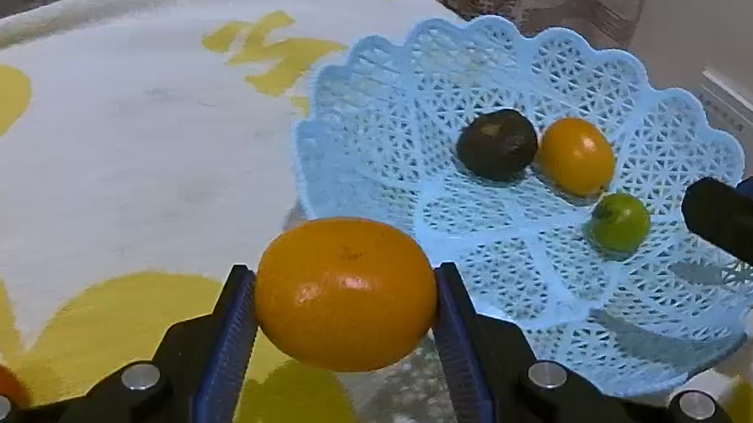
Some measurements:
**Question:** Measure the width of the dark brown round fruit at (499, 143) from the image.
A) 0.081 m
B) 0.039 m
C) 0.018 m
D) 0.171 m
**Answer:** B)

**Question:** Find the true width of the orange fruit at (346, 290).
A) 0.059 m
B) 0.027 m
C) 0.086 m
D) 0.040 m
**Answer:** D)

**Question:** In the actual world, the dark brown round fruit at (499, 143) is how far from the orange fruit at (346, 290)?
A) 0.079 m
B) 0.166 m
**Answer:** B)

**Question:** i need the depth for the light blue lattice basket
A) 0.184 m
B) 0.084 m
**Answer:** A)

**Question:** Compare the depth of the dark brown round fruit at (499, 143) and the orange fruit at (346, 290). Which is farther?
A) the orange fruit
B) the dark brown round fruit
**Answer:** B)

